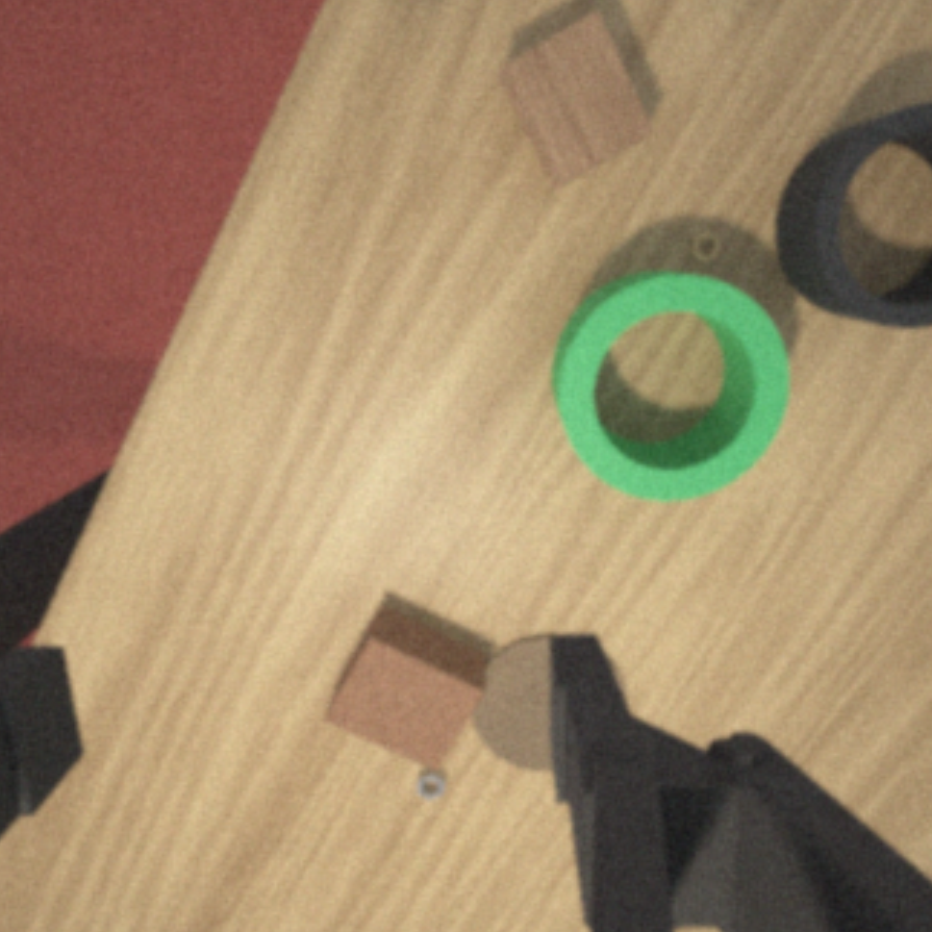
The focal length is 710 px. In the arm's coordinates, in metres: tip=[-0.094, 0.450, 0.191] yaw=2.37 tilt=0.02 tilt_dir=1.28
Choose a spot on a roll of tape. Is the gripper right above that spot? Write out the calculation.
Roll of tape: pixel (731, 414)
Spot straight below the gripper: (437, 384)
Error right in the image ≈ 0.149 m
Error up in the image ≈ -0.013 m
Image right, in the arm's axes = (cos(yaw), sin(yaw)) = (cos(2.37), sin(2.37)) = (-0.717, 0.697)
Image up, in the arm's axes = (-sin(yaw), cos(yaw)) = (-0.697, -0.717)
Move = error right * image right + error up * image up = 0.149 * (-0.717, 0.697) + (-0.013) * (-0.697, -0.717) = (-0.098, 0.113) m
New position = tip + move = (-0.094, 0.450) + (-0.098, 0.113) = (-0.192, 0.563) m
Distance to move = sqrt((-0.098)^2 + 0.113^2) = 0.150 m
Lined up (within 0.02 m)? 0.150 >= 0.02, so no
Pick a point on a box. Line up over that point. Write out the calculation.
Box: pixel (408, 688)
Spot straight below the gripper: (437, 384)
Error right in the image ≈ -0.019 m
Error up in the image ≈ -0.158 m
Image right, in the arm's axes = (cos(yaw), sin(yaw)) = (cos(2.37), sin(2.37)) = (-0.717, 0.697)
Image up, in the arm's axes = (-sin(yaw), cos(yaw)) = (-0.697, -0.717)
Move = error right * image right + error up * image up = -0.019 * (-0.717, 0.697) + (-0.158) * (-0.697, -0.717) = (0.124, 0.100) m
New position = tip + move = (-0.094, 0.450) + (0.124, 0.100) = (0.030, 0.550) m
Distance to move = sqrt(0.124^2 + 0.100^2) = 0.159 m
Lined up before moving (within 0.02 m)? 0.159 >= 0.02, so no
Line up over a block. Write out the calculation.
Block: pixel (575, 99)
Spot straight below the gripper: (437, 384)
Error right in the image ≈ 0.068 m
Error up in the image ≈ 0.133 m
Image right, in the arm's axes = (cos(yaw), sin(yaw)) = (cos(2.37), sin(2.37)) = (-0.717, 0.697)
Image up, in the arm's axes = (-sin(yaw), cos(yaw)) = (-0.697, -0.717)
Move = error right * image right + error up * image up = 0.068 * (-0.717, 0.697) + 0.133 * (-0.697, -0.717) = (-0.141, -0.048) m
New position = tip + move = (-0.094, 0.450) + (-0.141, -0.048) = (-0.235, 0.402) m
Distance to move = sqrt((-0.141)^2 + (-0.048)^2) = 0.149 m
Lined up before moving (within 0.02 m)? 0.149 >= 0.02, so no
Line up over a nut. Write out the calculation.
Nut: pixel (711, 252)
Spot straight below the gripper: (437, 384)
Error right in the image ≈ 0.140 m
Error up in the image ≈ 0.067 m
Image right, in the arm's axes = (cos(yaw), sin(yaw)) = (cos(2.37), sin(2.37)) = (-0.717, 0.697)
Image up, in the arm's axes = (-sin(yaw), cos(yaw)) = (-0.697, -0.717)
Move = error right * image right + error up * image up = 0.140 * (-0.717, 0.697) + 0.067 * (-0.697, -0.717) = (-0.147, 0.050) m
New position = tip + move = (-0.094, 0.450) + (-0.147, 0.050) = (-0.241, 0.500) m
Distance to move = sqrt((-0.147)^2 + 0.050^2) = 0.155 m
Lined up before moving (within 0.02 m)? 0.155 >= 0.02, so no
